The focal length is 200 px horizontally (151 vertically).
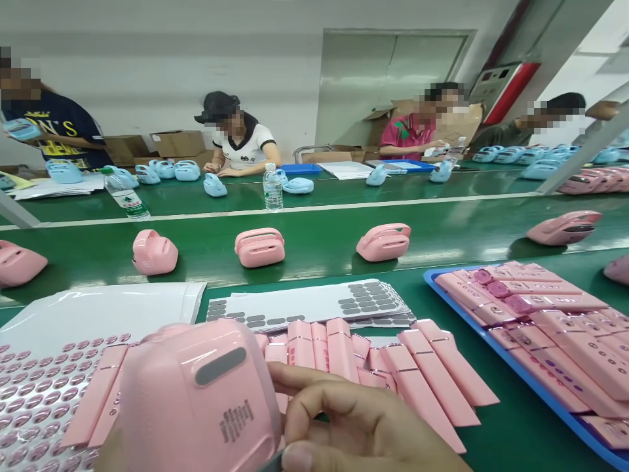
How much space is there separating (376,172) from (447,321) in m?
0.861

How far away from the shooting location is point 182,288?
0.373 meters

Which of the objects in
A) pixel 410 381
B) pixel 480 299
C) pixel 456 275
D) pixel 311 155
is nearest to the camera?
pixel 410 381

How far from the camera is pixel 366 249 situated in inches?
19.80

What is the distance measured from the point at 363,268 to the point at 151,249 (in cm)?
50.5

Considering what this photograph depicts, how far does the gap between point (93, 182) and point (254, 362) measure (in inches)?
57.49

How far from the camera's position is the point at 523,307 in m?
0.368

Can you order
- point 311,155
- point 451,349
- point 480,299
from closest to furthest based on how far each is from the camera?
point 451,349 < point 480,299 < point 311,155

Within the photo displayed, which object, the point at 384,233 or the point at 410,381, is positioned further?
the point at 384,233

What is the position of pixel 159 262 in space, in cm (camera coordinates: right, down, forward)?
(-34.0, 7.8, 39.9)

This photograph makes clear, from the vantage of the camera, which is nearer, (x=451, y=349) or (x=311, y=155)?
(x=451, y=349)

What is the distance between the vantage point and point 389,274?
533 mm

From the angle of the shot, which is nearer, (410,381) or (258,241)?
(410,381)

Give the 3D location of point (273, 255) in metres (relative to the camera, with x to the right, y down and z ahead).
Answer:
(-0.097, 0.060, 0.459)

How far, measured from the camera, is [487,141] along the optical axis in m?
1.830

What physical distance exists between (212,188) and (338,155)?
1466mm

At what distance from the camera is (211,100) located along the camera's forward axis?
94.0 cm

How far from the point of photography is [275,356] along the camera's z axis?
0.262 meters

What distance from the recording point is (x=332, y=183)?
100.7 centimetres

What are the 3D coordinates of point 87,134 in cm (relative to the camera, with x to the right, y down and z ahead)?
(-125.3, -74.9, 96.2)

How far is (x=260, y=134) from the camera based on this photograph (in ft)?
3.747

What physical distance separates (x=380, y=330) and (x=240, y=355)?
1.058ft

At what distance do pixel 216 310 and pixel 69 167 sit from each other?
136.6 centimetres
